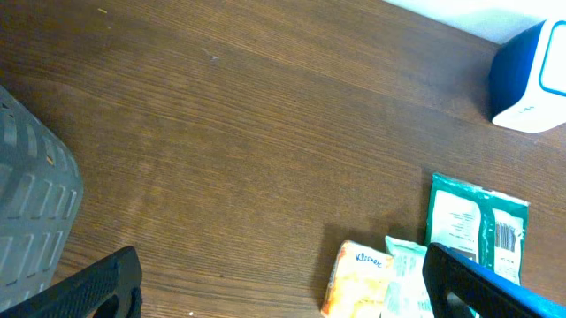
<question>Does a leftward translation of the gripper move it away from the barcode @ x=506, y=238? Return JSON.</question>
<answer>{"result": true}</answer>
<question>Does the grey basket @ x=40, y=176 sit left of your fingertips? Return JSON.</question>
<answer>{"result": true}</answer>
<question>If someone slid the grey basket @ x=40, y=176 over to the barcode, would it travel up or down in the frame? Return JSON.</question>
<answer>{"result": "down"}</answer>
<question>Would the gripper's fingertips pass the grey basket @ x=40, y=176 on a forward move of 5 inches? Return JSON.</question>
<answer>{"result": true}</answer>
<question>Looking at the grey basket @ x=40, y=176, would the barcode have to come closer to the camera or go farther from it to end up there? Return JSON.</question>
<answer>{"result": "closer"}</answer>
